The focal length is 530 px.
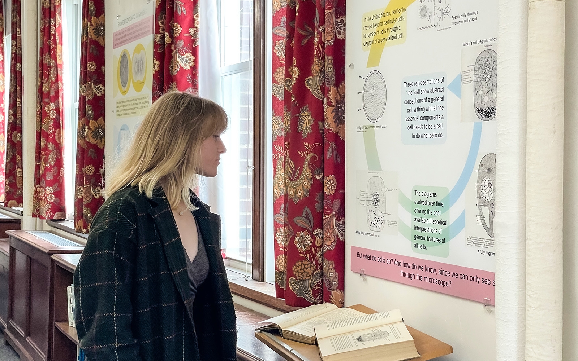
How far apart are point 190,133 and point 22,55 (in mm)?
3972

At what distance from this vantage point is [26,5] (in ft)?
14.8

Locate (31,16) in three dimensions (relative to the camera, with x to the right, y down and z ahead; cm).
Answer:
(-218, -139, 452)

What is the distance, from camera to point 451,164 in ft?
4.66

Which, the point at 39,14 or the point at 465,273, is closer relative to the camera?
the point at 465,273

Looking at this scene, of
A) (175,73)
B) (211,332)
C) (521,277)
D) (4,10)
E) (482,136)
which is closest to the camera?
(521,277)

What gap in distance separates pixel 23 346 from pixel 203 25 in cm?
240

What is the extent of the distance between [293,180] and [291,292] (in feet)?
1.26

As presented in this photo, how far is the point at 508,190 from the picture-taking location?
1066 mm

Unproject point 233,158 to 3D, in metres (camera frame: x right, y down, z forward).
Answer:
(-0.28, -0.11, 2.64)

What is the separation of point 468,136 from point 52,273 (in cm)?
245

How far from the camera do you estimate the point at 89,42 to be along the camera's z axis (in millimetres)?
3486

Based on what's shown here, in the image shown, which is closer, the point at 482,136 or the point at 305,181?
the point at 482,136

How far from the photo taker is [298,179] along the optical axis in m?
1.81

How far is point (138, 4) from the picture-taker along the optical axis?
10.2ft

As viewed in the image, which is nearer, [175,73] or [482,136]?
[482,136]

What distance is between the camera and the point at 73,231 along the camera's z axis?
395 centimetres

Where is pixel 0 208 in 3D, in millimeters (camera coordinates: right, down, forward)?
(-3066, 303, 5664)

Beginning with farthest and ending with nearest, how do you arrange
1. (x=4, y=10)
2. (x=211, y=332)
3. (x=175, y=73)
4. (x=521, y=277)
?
(x=4, y=10) → (x=175, y=73) → (x=211, y=332) → (x=521, y=277)

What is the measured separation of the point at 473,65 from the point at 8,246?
3961 mm

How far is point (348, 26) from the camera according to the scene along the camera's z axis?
1737 millimetres

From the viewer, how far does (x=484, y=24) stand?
134cm

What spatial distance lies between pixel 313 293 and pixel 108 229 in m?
0.73
